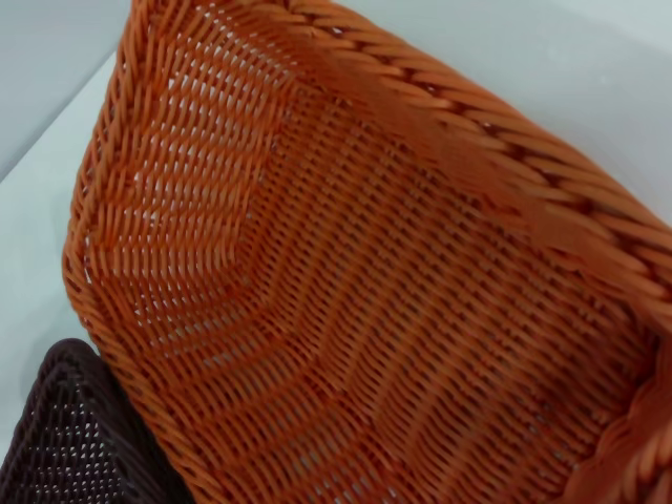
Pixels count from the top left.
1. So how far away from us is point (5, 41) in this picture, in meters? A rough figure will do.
It's 0.45 meters away.
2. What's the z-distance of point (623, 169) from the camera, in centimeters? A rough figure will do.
Roughly 25 centimeters from the viewpoint.
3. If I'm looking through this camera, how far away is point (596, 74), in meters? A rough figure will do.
0.26 meters or so.
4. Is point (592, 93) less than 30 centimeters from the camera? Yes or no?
Yes.
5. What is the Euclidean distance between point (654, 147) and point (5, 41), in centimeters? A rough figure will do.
About 43 centimeters.
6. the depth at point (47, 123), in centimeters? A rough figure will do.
Approximately 55 centimeters.
